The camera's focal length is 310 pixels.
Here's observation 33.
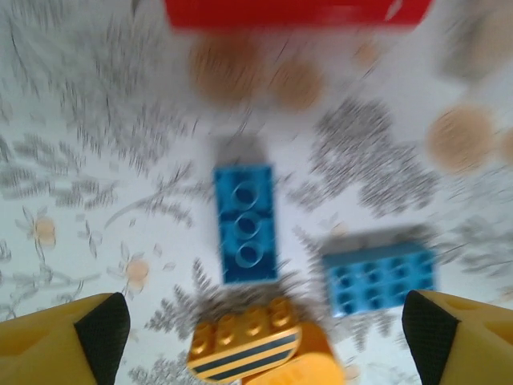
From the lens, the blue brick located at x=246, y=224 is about 0.165 m away.
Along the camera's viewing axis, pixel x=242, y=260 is 0.168 m out.
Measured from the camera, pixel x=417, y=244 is 0.193 m away.
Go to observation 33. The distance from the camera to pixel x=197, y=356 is 0.167 m.
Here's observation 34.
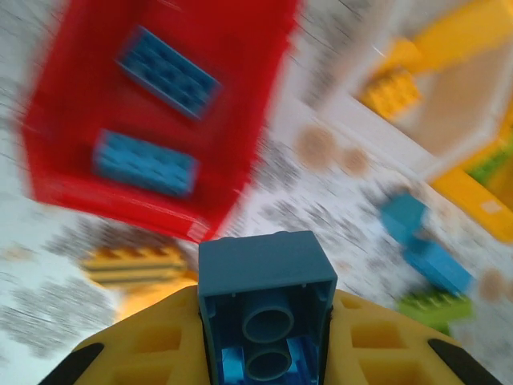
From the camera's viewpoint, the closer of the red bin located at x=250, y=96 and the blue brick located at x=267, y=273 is the blue brick.
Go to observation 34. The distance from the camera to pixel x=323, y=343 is 0.069 m.
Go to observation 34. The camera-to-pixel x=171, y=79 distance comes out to 0.224 m.
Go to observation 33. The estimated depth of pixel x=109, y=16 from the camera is 0.166 m.
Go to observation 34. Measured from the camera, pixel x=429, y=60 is 0.270 m away.
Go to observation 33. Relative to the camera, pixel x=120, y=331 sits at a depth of 0.090 m.
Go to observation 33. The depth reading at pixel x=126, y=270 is 0.187 m.
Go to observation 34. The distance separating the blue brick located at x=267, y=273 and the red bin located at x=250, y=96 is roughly 0.157 m.
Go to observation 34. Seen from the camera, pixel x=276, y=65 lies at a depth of 0.186 m.
